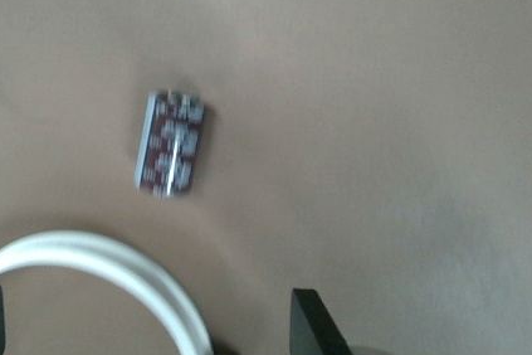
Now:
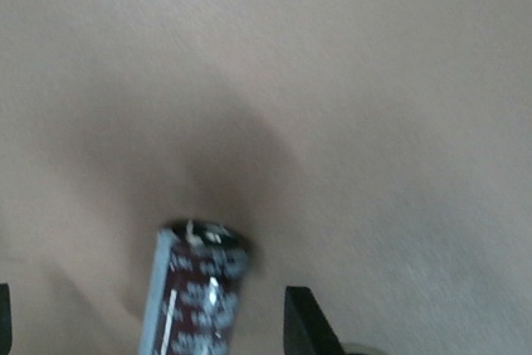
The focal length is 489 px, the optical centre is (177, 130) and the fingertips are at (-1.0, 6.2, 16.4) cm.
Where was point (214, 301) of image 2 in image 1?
[182, 135]
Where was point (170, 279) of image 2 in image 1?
[154, 122]
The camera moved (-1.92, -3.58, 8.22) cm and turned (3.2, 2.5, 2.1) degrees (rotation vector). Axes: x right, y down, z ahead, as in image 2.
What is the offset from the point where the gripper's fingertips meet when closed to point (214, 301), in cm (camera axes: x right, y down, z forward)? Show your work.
In image 1: (182, 135)
Lens distortion: small
Corrected for the turn = (182, 135) rotated by (-3.2, -2.5, -2.1) degrees = (161, 163)
Parallax in y = 163 - 301 = -138 px
Pixels from centre = 163 - 130 = 33 px
Depth = (focal length * move down - pixels from centre * move ahead) / parallax = (489 * (-3.58) - 33 * 8.22) / (-138) = (-1750.62 - 271.26) / (-138) = -2021.88 / (-138) = 14.7 cm
Right of the camera = (x - centre x) * depth / focal length = (214 - 177) * 14.7 / 489 = 1.1 cm
Down from the camera = (y - centre y) * depth / focal length = (301 - 130) * 14.7 / 489 = 5.1 cm
From the fingertips = (right, down, depth) - fingertips = (1.1, 5.1, 14.7) - (-1.0, 6.2, 16.4) = (2.1, -1.1, -1.7) cm
Would the fingertips close on that exact spot? maybe
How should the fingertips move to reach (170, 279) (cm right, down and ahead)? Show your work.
In image 1: (154, 122)
Lens distortion: small
Corrected for the turn = (154, 122) rotated by (-3.2, -2.5, -2.1) degrees = (133, 151)
Parallax in y = 151 - 279 = -128 px
Pixels from centre = 151 - 130 = 21 px
Depth = (focal length * move down - pixels from centre * move ahead) / parallax = (489 * (-3.58) - 21 * 8.22) / (-128) = (-1750.62 - 172.62) / (-128) = -1923.24 / (-128) = 15.0 cm
Right of the camera = (x - centre x) * depth / focal length = (170 - 177) * 15.0 / 489 = -0.2 cm
Down from the camera = (y - centre y) * depth / focal length = (279 - 130) * 15.0 / 489 = 4.6 cm
From the fingertips = (right, down, depth) - fingertips = (-0.2, 4.6, 15.0) - (-1.0, 6.2, 16.4) = (0.8, -1.6, -1.4) cm
Would the fingertips close on that exact spot? maybe
